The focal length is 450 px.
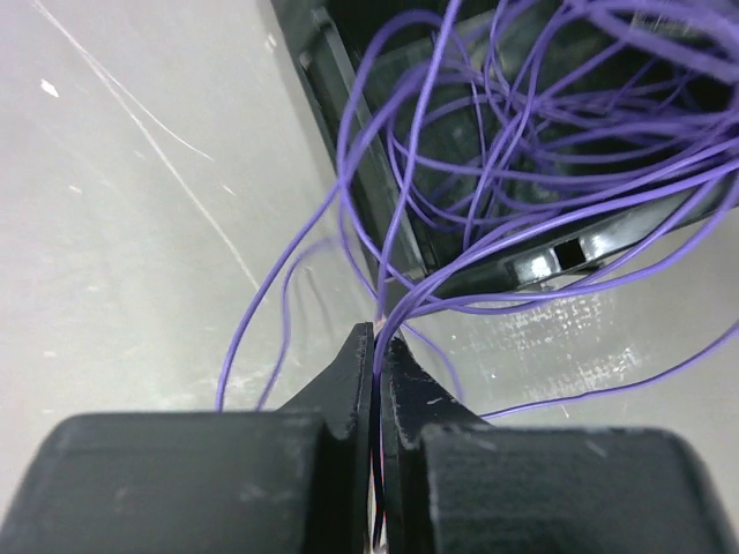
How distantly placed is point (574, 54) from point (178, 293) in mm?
207

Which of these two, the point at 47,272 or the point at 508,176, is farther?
the point at 47,272

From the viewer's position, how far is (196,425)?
3.4 cm

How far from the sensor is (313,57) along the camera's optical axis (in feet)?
0.520

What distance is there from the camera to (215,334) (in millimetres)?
209

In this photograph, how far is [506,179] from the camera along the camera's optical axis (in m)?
0.193

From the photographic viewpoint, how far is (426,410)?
7.9 cm

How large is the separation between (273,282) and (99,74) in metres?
0.135

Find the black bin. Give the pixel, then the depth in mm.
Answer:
(520,271), 131 mm

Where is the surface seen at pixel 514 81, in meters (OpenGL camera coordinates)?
(0.060, 0.085, -0.194)

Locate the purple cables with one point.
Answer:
(544, 127)

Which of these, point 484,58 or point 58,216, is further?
point 58,216

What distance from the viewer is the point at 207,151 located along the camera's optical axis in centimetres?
21.1

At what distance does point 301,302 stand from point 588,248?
12.3 cm

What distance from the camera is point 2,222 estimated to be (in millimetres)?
222

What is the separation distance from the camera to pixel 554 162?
0.625 ft

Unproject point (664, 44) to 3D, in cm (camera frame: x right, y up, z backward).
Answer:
(9.9, 8.0, -15.3)

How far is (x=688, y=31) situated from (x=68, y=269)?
0.273 meters
